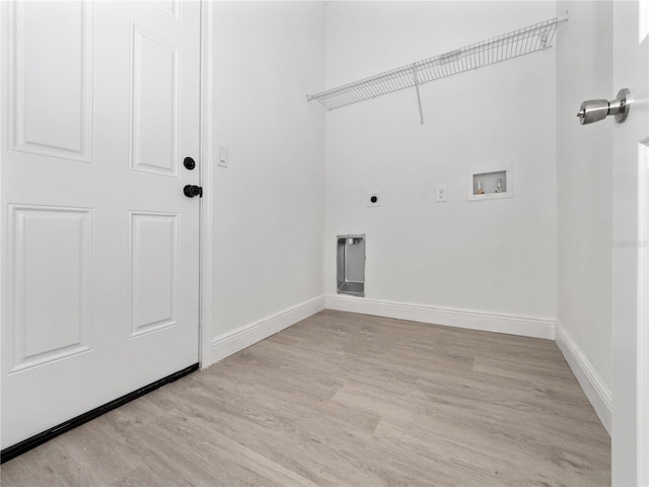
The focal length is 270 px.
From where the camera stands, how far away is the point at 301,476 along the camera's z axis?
28.6 inches

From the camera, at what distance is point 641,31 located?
0.39 m

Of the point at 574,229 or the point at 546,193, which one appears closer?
the point at 574,229

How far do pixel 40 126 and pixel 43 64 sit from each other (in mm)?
194

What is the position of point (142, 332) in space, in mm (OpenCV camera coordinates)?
(-743, 362, 1102)

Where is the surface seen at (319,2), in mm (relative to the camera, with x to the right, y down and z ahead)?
(-40, -2088, 2340)

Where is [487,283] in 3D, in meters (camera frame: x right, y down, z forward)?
(1.09, 0.27, 1.81)

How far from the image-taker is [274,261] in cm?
180

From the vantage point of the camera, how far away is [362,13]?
7.33 feet

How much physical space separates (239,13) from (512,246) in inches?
84.0

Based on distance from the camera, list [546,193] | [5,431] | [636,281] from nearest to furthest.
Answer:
[636,281]
[5,431]
[546,193]

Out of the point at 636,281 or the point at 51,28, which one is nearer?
the point at 636,281

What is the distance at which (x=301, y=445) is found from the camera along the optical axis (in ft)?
2.72

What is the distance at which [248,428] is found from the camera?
0.90 m

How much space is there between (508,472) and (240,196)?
1.54 meters

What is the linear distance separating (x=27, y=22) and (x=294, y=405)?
1.51 m

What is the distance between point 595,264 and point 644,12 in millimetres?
943

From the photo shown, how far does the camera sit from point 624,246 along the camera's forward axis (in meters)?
0.43

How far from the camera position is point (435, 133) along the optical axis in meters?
1.95

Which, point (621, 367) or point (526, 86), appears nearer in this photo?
point (621, 367)

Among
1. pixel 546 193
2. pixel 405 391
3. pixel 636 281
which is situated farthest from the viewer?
pixel 546 193

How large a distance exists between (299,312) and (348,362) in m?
0.73

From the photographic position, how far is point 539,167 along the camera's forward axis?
1.66 metres
